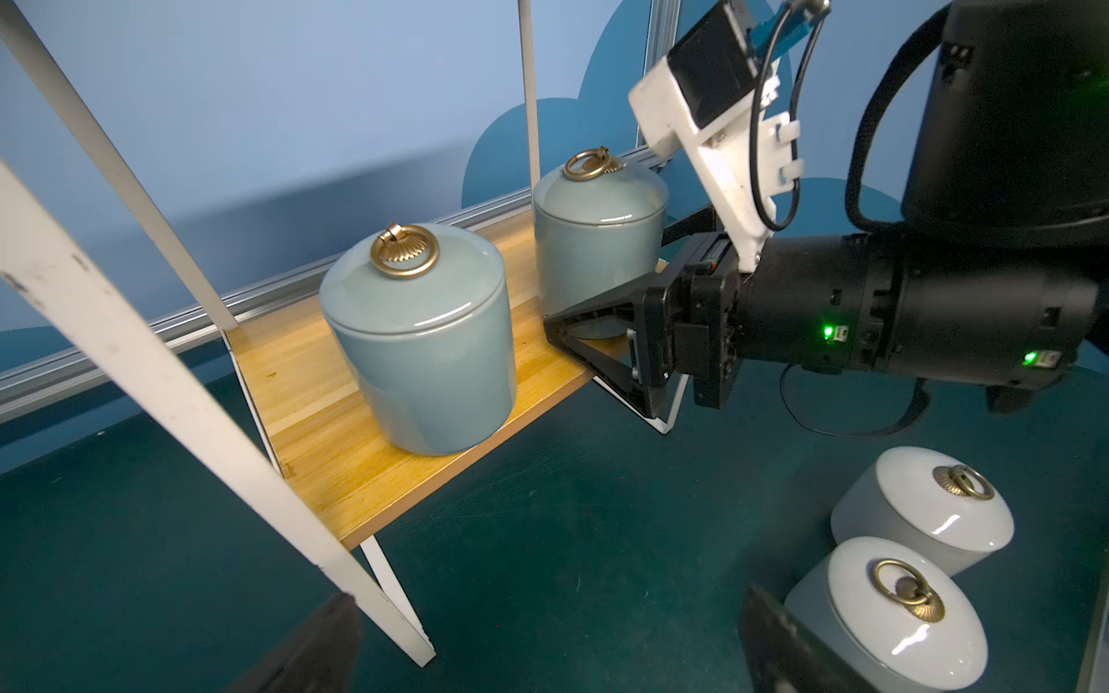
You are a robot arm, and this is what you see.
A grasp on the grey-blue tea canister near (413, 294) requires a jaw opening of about seven centimetres.
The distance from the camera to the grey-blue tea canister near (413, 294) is fourteen centimetres.
